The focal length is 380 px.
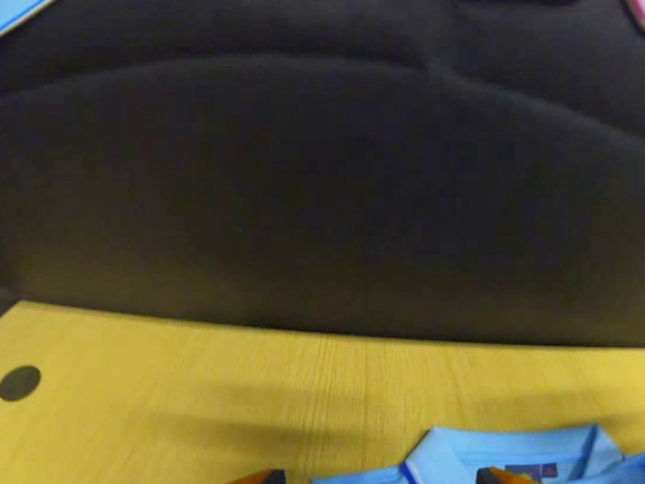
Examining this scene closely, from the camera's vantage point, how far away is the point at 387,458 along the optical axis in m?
0.201

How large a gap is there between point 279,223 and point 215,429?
16.2 cm

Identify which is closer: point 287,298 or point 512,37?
point 512,37

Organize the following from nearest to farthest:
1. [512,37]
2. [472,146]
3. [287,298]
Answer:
[512,37] → [472,146] → [287,298]

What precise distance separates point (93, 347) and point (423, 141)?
0.331m

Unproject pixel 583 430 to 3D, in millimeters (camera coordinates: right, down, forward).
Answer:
(199, 158, 202)

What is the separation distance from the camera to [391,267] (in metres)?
0.250

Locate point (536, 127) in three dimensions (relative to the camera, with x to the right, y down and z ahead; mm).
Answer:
(112, -77, 175)

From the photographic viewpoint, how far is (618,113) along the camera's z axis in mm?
156

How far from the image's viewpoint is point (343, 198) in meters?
0.221

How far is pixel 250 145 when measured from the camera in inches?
8.07

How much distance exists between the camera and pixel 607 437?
187mm

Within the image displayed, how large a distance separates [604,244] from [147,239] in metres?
0.323

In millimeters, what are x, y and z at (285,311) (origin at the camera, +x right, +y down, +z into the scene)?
(-30, 61, 291)

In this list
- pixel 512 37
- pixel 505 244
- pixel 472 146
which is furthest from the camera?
pixel 505 244

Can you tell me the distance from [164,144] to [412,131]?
0.464ft

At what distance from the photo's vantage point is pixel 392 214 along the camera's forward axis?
224 millimetres

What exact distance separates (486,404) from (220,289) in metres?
0.228

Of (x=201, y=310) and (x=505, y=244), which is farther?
(x=201, y=310)

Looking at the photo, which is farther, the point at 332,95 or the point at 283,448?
the point at 283,448

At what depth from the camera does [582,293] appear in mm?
237

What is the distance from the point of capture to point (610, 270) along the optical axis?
0.718ft

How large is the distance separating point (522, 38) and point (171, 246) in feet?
0.861
